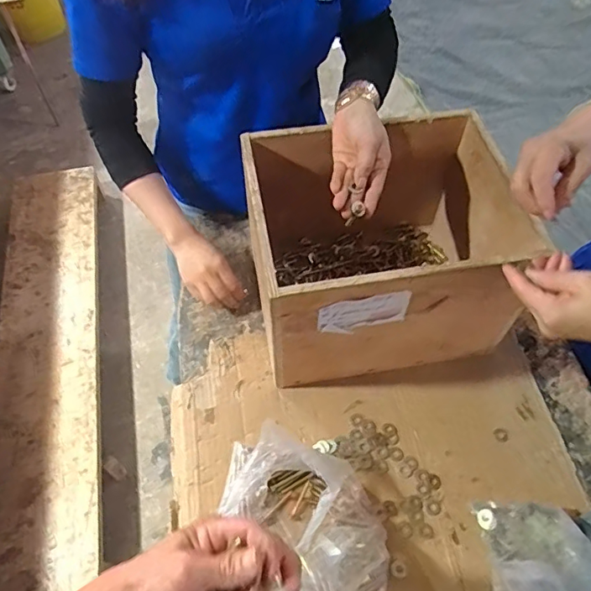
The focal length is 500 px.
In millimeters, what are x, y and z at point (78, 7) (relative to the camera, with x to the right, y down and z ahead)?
(-267, -354, 621)

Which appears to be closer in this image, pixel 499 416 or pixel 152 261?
pixel 499 416

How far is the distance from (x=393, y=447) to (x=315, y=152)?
40.8cm

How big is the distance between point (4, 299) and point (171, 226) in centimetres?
102.9

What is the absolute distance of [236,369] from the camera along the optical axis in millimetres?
725

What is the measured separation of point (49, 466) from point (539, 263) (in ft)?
4.017

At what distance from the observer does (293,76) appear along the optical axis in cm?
71.3

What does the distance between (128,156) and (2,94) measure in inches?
76.10

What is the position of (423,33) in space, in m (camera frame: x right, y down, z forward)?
(0.631, -1.294, 2.489)

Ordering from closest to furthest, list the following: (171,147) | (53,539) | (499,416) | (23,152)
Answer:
(499,416), (171,147), (53,539), (23,152)

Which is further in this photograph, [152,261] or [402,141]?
[152,261]

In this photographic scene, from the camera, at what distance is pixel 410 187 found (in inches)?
30.68

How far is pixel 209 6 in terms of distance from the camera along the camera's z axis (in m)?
0.634

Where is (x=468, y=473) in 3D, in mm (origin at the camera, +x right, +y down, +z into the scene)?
(222, 229, 647)

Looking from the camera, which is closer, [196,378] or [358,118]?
[358,118]

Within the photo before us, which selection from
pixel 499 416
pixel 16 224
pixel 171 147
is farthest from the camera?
pixel 16 224

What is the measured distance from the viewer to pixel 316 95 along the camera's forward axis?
81.1 cm

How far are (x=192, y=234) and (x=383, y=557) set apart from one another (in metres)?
0.505

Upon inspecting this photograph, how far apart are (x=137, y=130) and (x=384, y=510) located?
0.650 meters

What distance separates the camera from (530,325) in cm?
77.0

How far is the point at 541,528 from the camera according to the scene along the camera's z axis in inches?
23.45

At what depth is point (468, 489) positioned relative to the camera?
63.5 cm

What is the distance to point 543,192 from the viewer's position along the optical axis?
500 mm
